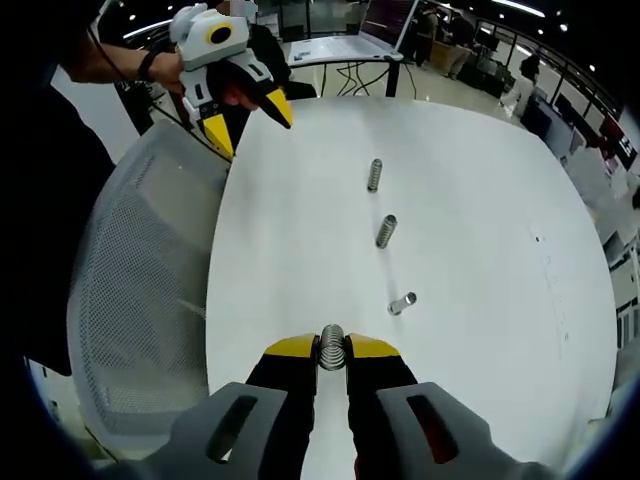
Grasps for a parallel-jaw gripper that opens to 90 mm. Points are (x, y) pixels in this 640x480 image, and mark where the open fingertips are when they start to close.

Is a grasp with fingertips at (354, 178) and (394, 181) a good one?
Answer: Yes

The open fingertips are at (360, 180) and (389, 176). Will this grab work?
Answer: Yes

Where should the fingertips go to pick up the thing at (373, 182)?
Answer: [[364, 176], [384, 178]]

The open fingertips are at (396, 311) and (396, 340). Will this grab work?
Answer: No

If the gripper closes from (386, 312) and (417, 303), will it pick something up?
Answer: Yes

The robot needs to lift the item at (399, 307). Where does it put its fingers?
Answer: [[399, 291], [402, 318]]

